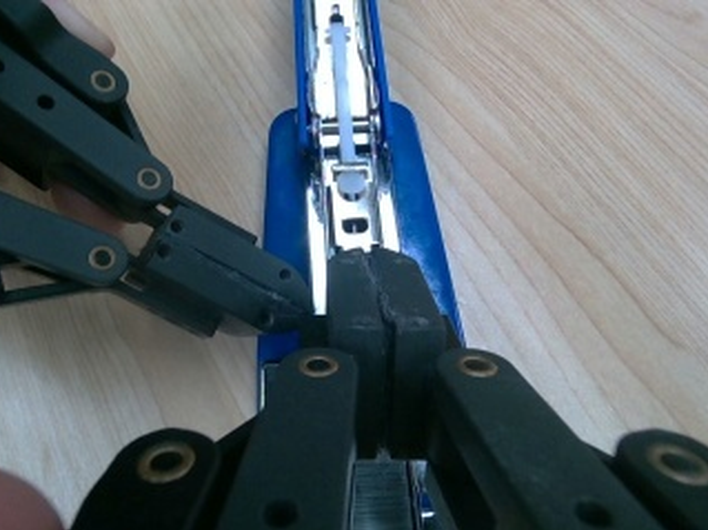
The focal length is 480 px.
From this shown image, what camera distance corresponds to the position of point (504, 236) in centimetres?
15.5

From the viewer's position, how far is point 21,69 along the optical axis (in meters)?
0.089

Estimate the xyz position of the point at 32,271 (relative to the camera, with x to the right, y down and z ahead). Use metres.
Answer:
(-0.065, 0.001, 0.093)

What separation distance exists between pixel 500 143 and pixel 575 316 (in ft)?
0.206

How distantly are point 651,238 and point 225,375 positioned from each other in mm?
138

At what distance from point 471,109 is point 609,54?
0.059m

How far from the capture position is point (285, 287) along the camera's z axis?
111mm

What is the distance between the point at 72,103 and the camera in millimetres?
93

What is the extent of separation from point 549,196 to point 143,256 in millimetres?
126

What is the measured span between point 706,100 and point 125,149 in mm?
191

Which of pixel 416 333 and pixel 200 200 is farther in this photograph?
pixel 200 200

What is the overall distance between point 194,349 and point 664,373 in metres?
0.135

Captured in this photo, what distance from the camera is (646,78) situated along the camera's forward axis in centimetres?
17.8

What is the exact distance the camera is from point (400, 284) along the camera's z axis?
0.086 m

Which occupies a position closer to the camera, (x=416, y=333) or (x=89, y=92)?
(x=416, y=333)

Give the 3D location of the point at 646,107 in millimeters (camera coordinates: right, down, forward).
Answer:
(103, -55, 174)

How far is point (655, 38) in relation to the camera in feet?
0.609

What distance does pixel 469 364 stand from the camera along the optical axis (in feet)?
0.240

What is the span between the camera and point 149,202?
0.328 feet

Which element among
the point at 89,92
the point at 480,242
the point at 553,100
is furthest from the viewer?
the point at 553,100

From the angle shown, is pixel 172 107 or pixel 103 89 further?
pixel 172 107

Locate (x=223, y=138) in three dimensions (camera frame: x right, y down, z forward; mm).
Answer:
(-46, -44, 167)

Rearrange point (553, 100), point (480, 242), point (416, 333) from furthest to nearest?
point (553, 100) > point (480, 242) > point (416, 333)
